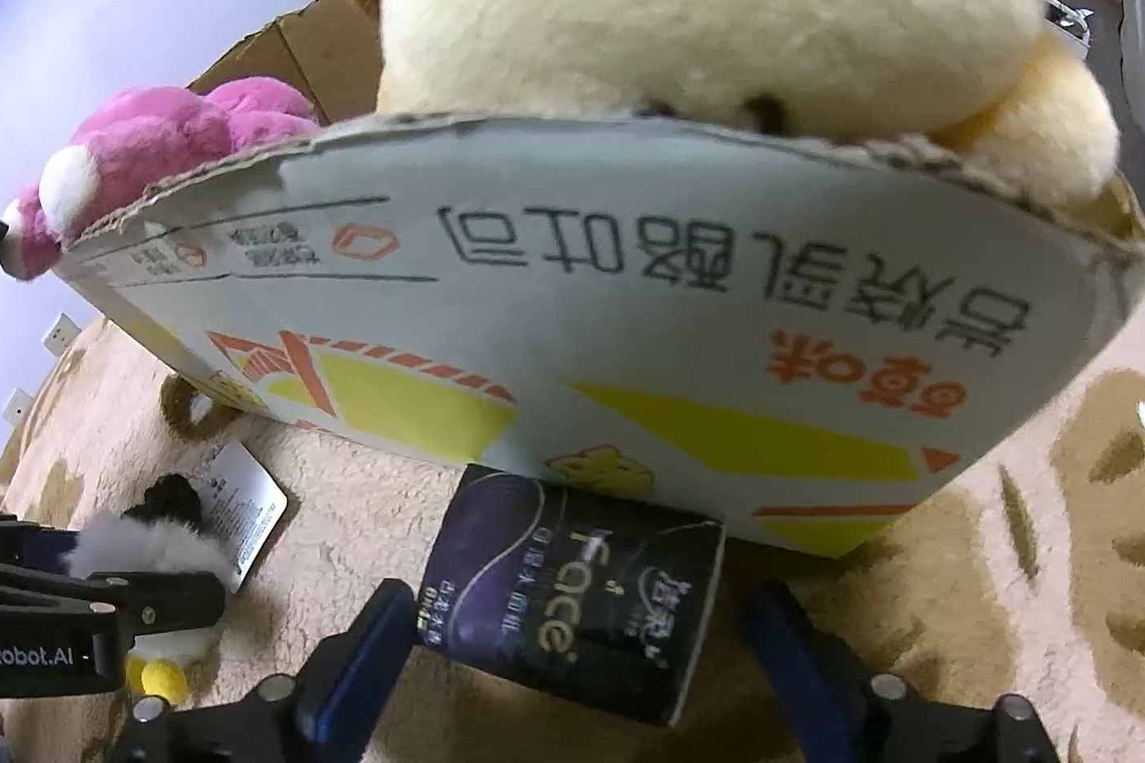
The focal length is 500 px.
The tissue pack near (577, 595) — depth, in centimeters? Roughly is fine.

10

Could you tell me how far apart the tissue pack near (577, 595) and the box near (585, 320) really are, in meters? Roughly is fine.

0.06

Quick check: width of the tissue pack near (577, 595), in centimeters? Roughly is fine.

5

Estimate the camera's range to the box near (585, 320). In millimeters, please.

55

